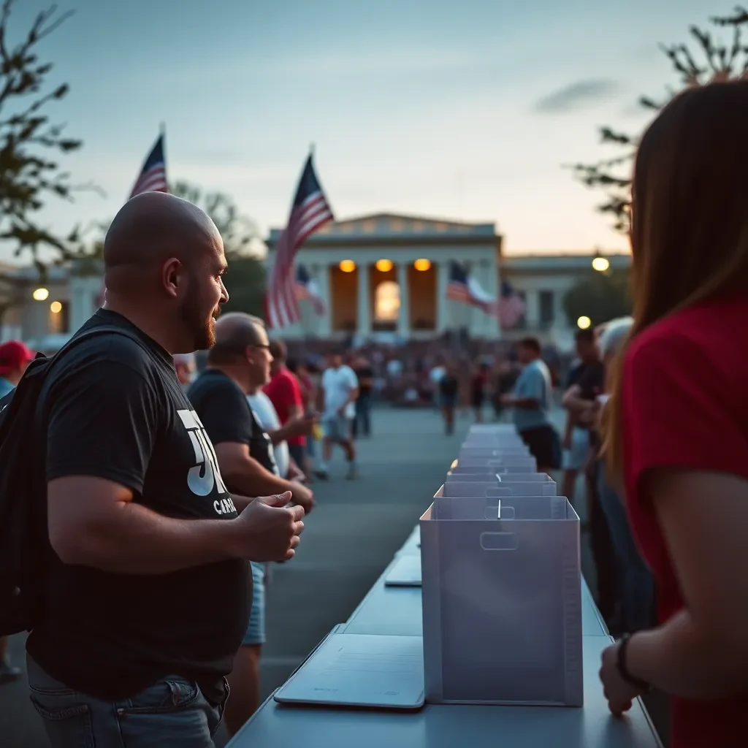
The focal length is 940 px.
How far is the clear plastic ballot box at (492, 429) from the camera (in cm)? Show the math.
Endpoints: (469, 428), (515, 429)
Actual span: about 37.0 cm
Span in pixels = sqrt((515 - 469)^2 + (429 - 428)^2) = 46 px
Depth = focal length * actual span / span in pixels = 940 * 37.0 / 46 = 756.1 cm
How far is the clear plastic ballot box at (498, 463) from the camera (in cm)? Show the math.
Endpoints: (451, 465), (535, 464)
Actual span: about 31.7 cm
Span in pixels = sqrt((535 - 451)^2 + (465 - 464)^2) = 84 px
Depth = focal length * actual span / span in pixels = 940 * 31.7 / 84 = 354.7 cm
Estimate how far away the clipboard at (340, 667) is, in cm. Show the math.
Endpoints: (273, 694), (425, 700)
Actual span: about 35.8 cm
Span in pixels = sqrt((425 - 273)^2 + (700 - 694)^2) = 152 px
Depth = focal length * actual span / span in pixels = 940 * 35.8 / 152 = 221.4 cm
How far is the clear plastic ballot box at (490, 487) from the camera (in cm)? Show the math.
Endpoints: (442, 487), (555, 484)
Actual span: about 29.1 cm
Span in pixels = sqrt((555 - 442)^2 + (487 - 484)^2) = 113 px
Depth = focal length * actual span / span in pixels = 940 * 29.1 / 113 = 242.1 cm
